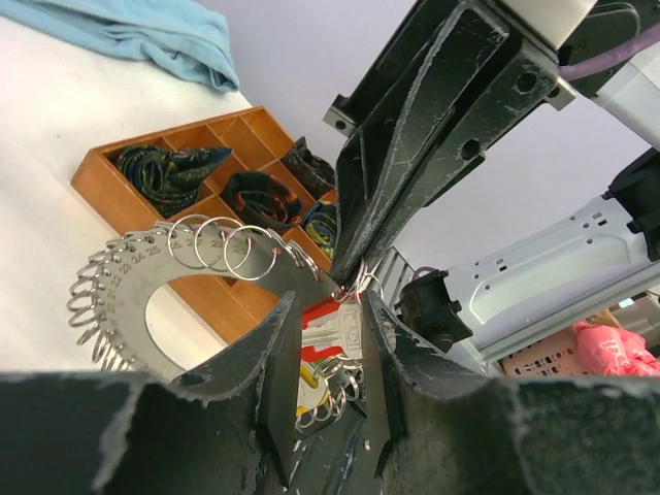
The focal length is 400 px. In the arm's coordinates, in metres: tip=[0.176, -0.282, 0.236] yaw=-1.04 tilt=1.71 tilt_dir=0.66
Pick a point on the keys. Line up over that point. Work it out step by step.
Keys: at (336, 329)
Going straight down, the gripper lands at: (88, 480)
Error right in the picture ≈ 0.024 m
Error up in the picture ≈ 0.011 m
Picture right, in the arm's axes = (cos(yaw), sin(yaw)) = (cos(-1.04), sin(-1.04)) = (0.506, -0.862)
Picture up, in the arm's axes = (-sin(yaw), cos(yaw)) = (0.862, 0.506)
Move = error right × picture right + error up × picture up = 0.024 × (0.506, -0.862) + 0.011 × (0.862, 0.506) = (0.022, -0.015) m
Goal = tip + move = (0.176, -0.282) + (0.022, -0.015) = (0.198, -0.297) m
Length of the move = √(0.022² + (-0.015)²) = 0.027 m
Lined up before the move (within 0.02 m)? 0.027 ≥ 0.02, so no
